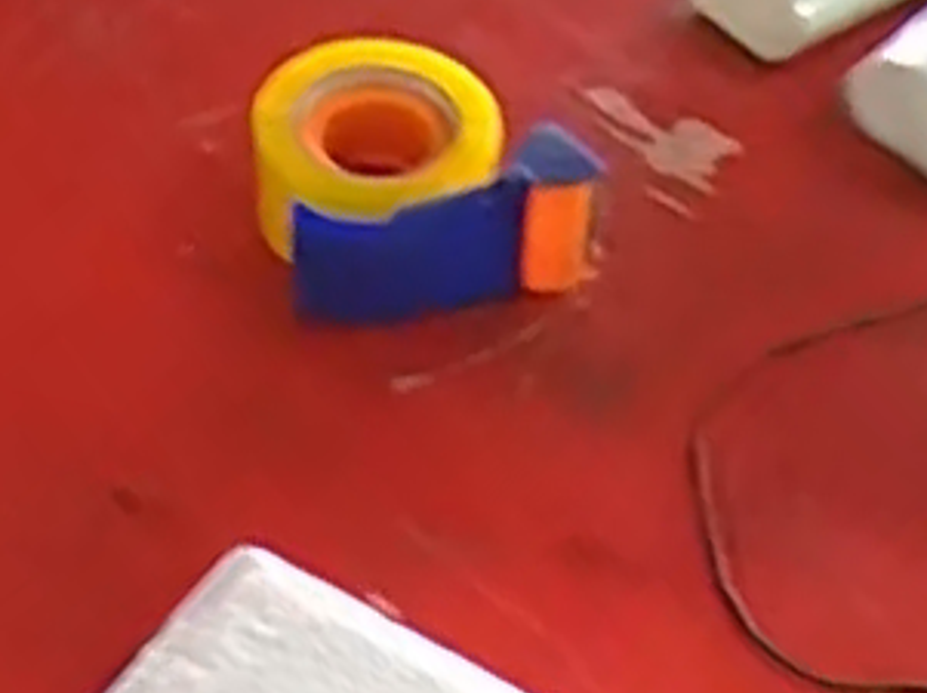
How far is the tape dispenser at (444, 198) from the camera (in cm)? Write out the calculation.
Edge pixels: (253, 169), (601, 169)
Actual size ≈ 16.8 cm
Size in pixels = 601 - 253 = 348 px
Focal length ≈ 1730 px
Distance = focal length · actual size / size in pixels = 1730 · 16.8 / 348 = 83.5 cm
